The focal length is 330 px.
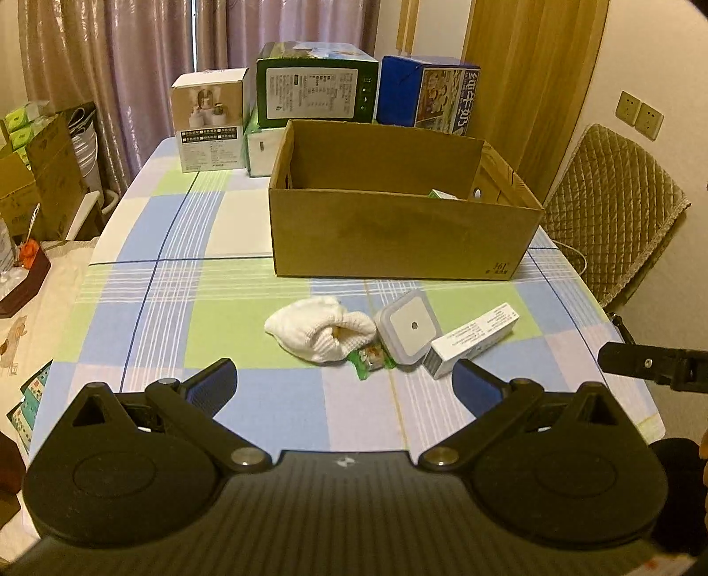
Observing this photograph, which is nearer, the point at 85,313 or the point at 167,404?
the point at 167,404

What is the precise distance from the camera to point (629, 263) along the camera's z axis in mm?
655

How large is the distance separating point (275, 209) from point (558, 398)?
0.312 m

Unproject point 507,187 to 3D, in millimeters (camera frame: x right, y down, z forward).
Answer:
(235, -140, 435)

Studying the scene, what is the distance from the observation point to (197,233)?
0.453 meters

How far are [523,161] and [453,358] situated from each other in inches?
35.41

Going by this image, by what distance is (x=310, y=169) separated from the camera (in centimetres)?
52.4

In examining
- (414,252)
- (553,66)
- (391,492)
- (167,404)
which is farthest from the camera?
(553,66)

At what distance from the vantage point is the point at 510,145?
86.7cm

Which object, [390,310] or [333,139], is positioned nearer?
[390,310]

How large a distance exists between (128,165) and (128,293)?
56.06 inches

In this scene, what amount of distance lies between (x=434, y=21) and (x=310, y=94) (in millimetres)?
608

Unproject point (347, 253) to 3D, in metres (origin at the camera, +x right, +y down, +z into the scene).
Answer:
(-0.002, -0.035, 0.389)

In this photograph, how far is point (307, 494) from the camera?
5.0 centimetres

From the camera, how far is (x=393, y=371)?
33.4 centimetres

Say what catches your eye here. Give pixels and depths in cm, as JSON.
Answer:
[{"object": "sock", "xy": [320, 334], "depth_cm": 30.7}]

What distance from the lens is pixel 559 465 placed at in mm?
49

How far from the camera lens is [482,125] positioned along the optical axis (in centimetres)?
80.0
